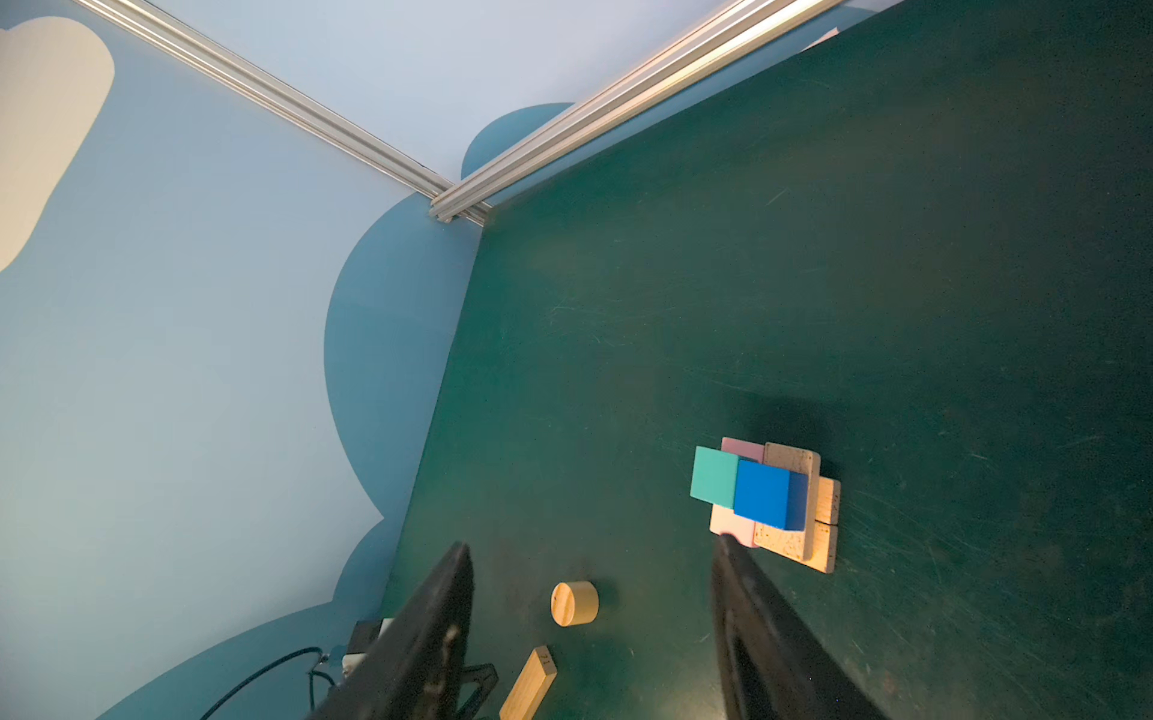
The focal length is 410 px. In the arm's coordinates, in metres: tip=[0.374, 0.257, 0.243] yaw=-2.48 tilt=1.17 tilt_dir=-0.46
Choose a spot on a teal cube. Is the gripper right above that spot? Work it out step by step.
Teal cube: pixel (714, 466)
Going straight down, the gripper lands at: (859, 563)
Error right in the picture ≈ -0.050 m
Error up in the picture ≈ 0.052 m
Picture right, in the arm's axes = (cos(yaw), sin(yaw)) = (cos(-2.48), sin(-2.48)) = (-0.789, -0.614)
Picture up, in the arm's axes = (-sin(yaw), cos(yaw)) = (0.614, -0.789)
Move = error right × picture right + error up × picture up = -0.050 × (-0.789, -0.614) + 0.052 × (0.614, -0.789) = (0.071, -0.010) m
Target = tip + move = (0.374, 0.257) + (0.071, -0.010) = (0.445, 0.247) m
Distance to move = √(0.071² + (-0.010)²) = 0.072 m
Lined up (within 0.02 m)? 0.072 ≥ 0.02, so no
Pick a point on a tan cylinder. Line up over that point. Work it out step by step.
Tan cylinder: pixel (574, 596)
Going straight down, the gripper lands at: (859, 563)
Error right in the picture ≈ -0.213 m
Error up in the picture ≈ -0.019 m
Picture right, in the arm's axes = (cos(yaw), sin(yaw)) = (cos(-2.48), sin(-2.48)) = (-0.789, -0.614)
Picture up, in the arm's axes = (-sin(yaw), cos(yaw)) = (0.614, -0.789)
Move = error right × picture right + error up × picture up = -0.213 × (-0.789, -0.614) + (-0.019) × (0.614, -0.789) = (0.156, 0.146) m
Target = tip + move = (0.374, 0.257) + (0.156, 0.146) = (0.530, 0.403) m
Distance to move = √(0.156² + 0.146²) = 0.214 m
Lined up before moving (within 0.02 m)? 0.214 ≥ 0.02, so no
